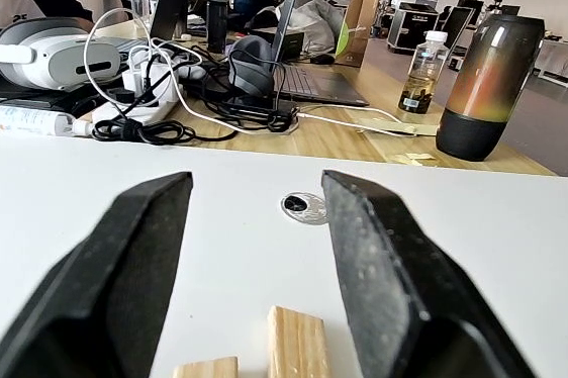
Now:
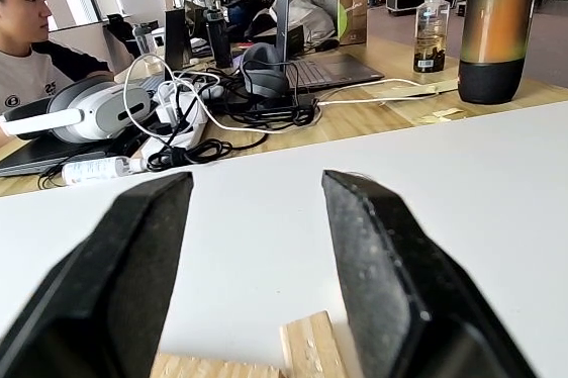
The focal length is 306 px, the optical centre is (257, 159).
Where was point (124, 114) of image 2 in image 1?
[83, 68]
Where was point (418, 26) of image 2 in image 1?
[414, 64]
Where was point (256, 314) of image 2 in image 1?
hidden
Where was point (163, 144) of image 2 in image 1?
[118, 112]
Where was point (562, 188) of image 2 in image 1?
[517, 265]
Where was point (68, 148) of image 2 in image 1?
[11, 89]
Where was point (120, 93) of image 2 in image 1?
[84, 44]
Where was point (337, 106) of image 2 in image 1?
[315, 122]
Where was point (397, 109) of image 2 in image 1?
[373, 141]
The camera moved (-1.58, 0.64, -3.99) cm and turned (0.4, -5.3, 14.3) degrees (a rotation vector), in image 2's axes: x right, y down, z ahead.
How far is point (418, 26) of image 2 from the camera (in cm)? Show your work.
In image 1: (414, 64)
Lens distortion: small
Without the rotation = (414, 64) rotated by (-0.4, 5.3, -14.3) degrees = (421, 21)
Parallax in y = 21 - 26 = -5 px, too small to triangulate
Estimated depth ≈ 69.9 cm
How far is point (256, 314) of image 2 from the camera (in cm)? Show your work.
In image 1: hidden, so can't triangulate
Estimated depth ≈ 24.3 cm
